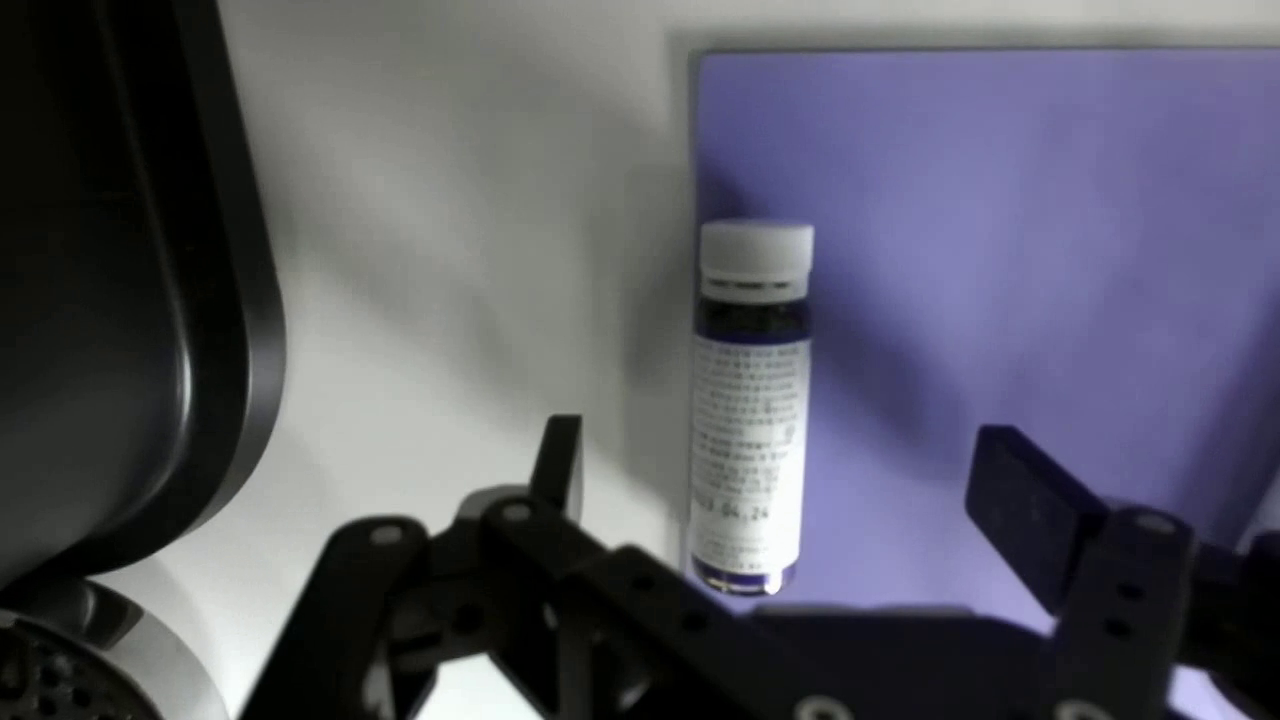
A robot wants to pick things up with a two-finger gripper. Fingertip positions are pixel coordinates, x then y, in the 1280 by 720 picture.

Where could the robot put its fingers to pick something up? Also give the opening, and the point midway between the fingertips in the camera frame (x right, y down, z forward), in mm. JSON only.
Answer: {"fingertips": [[643, 388], [847, 394]], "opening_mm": 44, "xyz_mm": [22, 6, 160]}

